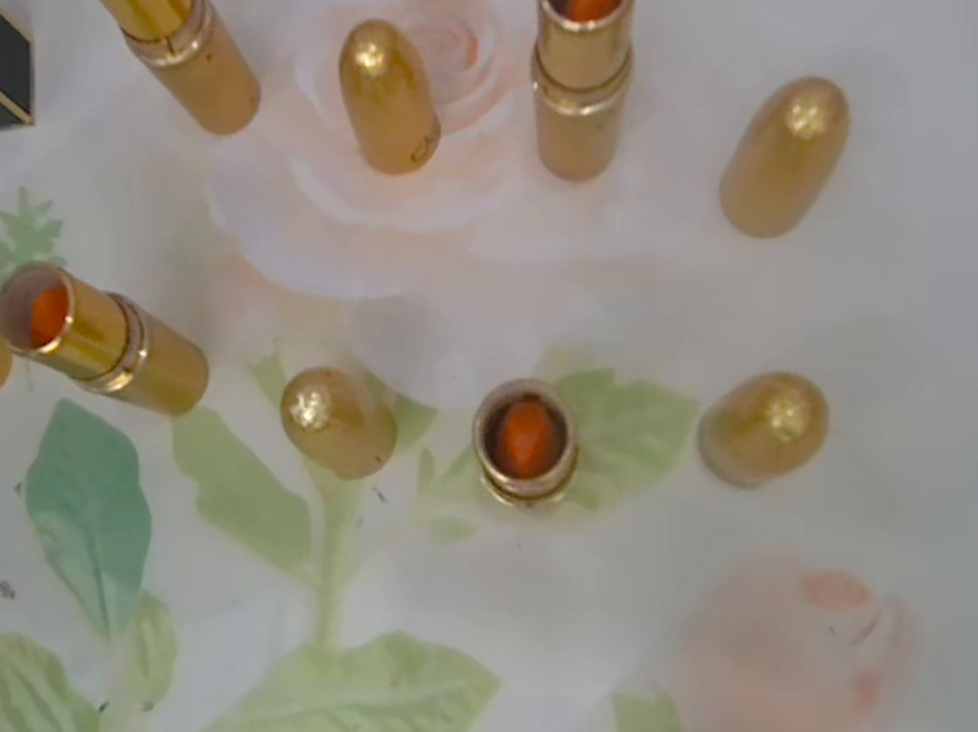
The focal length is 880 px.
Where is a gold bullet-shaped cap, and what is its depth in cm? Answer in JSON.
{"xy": [788, 152], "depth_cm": 16.5}
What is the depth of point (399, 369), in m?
0.20
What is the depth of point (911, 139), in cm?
19.1
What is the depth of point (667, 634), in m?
0.19
